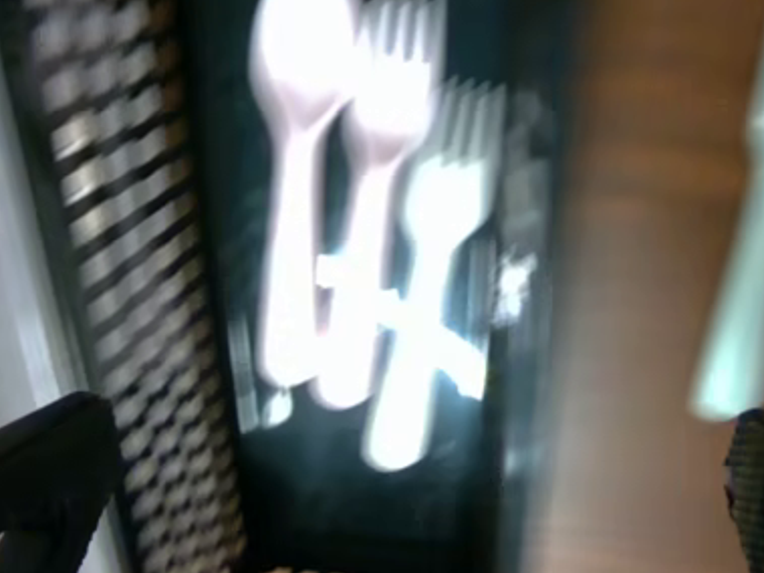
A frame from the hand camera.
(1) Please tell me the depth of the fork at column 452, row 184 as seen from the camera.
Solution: 226 millimeters
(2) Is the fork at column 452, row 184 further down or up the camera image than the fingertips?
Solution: Up
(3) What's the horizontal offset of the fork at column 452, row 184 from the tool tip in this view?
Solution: Right: 11 millimeters
